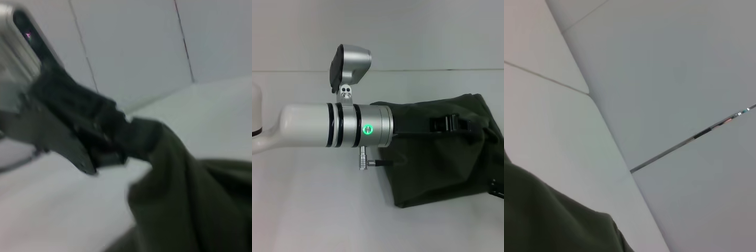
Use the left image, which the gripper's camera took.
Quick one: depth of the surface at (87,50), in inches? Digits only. 39.0
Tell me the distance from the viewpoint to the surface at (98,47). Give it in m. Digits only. 1.013
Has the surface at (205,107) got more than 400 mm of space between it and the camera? Yes
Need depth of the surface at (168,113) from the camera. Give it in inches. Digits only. 39.8
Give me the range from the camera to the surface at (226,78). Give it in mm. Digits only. 1202
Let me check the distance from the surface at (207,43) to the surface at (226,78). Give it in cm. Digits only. 13.3
